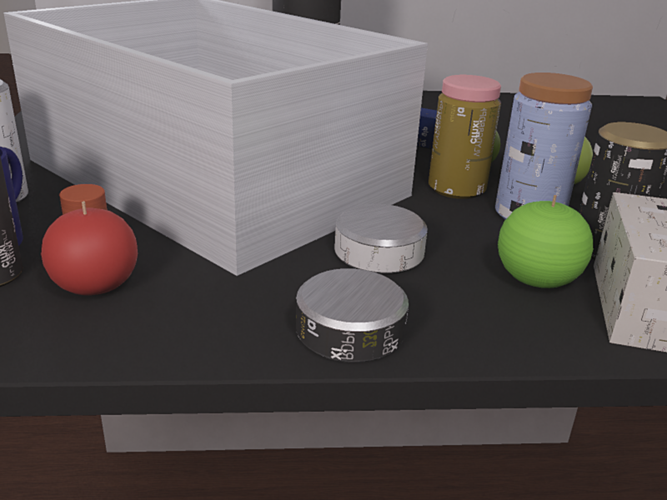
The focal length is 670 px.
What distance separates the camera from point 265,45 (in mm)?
830

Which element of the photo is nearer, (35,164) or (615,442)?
(35,164)

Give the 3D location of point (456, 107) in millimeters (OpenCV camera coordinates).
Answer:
(131, -151, 710)

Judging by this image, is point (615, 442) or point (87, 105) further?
point (615, 442)

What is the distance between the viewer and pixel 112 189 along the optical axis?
2.271ft

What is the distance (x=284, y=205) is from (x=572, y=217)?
24.9 centimetres

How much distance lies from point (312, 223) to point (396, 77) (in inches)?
6.67

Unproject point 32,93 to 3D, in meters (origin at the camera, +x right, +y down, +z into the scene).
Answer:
(-0.337, -0.175, 0.745)

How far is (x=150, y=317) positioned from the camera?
0.526m

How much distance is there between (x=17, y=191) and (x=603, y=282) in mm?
560

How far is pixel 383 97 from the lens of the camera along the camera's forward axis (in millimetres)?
657

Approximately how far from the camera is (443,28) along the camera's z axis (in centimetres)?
112.7

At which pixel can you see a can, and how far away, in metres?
(380,238), 0.587 metres

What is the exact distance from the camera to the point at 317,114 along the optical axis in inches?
23.37

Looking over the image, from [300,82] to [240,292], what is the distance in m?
0.184

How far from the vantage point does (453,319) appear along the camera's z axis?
543 mm

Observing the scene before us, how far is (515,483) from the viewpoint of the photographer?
1495mm

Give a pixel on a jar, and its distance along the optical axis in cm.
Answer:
[544, 140], 64.9 cm

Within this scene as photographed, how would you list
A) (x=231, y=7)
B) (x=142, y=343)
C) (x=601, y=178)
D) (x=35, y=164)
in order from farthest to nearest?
(x=231, y=7) > (x=35, y=164) > (x=601, y=178) > (x=142, y=343)
